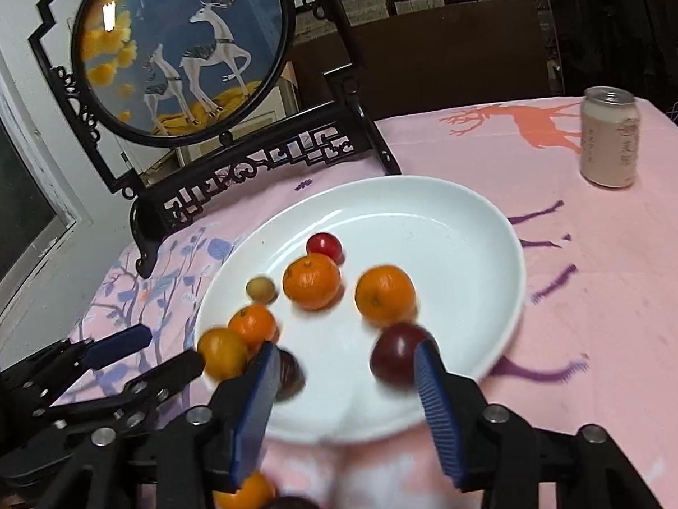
Prompt: With x counting up from the image's left edge, would assigning the dark purple round fruit at (x=396, y=344)'s x to the smaller orange citrus at (x=253, y=321) by mistake give an x that is too large or too small?
Response: too large

Prompt: To widen the gap between the dark purple round fruit at (x=396, y=344) and the smaller orange citrus at (x=253, y=321), which way in the picture should the dark purple round fruit at (x=396, y=344) be slid, right or left?
Response: right

